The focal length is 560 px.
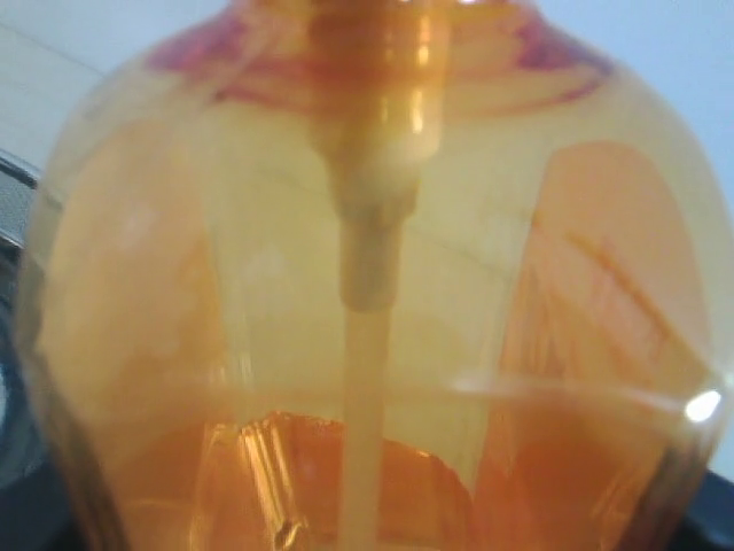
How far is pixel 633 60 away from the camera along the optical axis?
330 millimetres

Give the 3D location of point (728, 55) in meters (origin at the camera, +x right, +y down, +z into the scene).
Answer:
(0.203, -0.109, 0.318)

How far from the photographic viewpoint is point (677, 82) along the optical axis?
1.091 feet

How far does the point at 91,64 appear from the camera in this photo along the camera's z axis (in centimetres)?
40.4

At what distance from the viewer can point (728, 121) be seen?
0.34 metres

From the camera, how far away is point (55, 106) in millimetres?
356

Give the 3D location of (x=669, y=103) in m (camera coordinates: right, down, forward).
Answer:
(0.184, -0.089, 0.345)

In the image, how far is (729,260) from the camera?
1.238ft

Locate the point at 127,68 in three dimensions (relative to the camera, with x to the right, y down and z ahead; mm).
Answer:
(-167, -129, 402)

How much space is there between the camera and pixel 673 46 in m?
0.32

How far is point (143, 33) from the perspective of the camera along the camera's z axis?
38.7 centimetres

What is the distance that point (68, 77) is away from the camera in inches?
15.04
